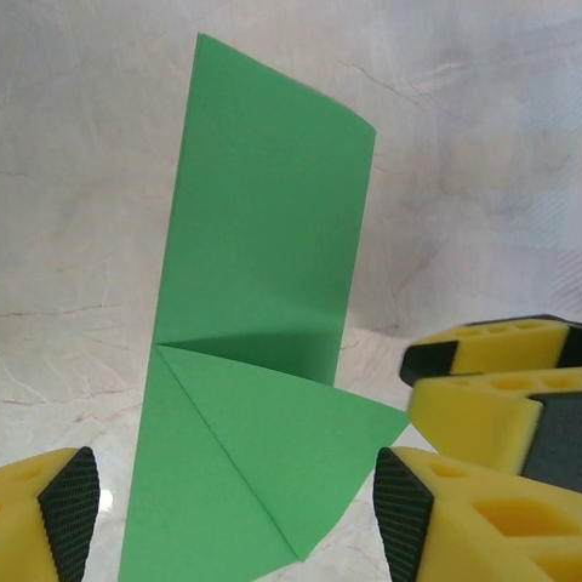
* **fingers to the green paper at column 277, row 158 forward along the gripper's pointing direction:** 0.11 m.
* **left or right from the fingertips to the green paper at column 277, row 158:** Right.
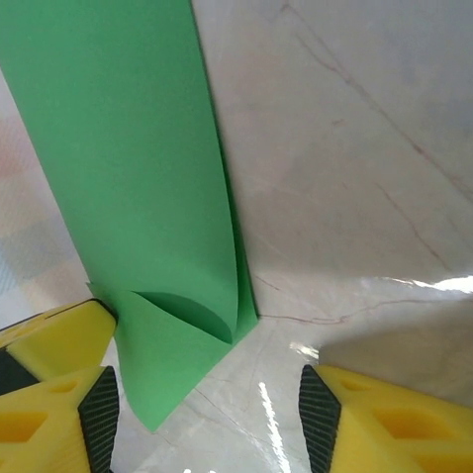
* **fingers to the green paper sheet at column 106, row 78 forward along the gripper's pointing direction:** 0.04 m.
* **left or right from the fingertips to the green paper sheet:** Left.
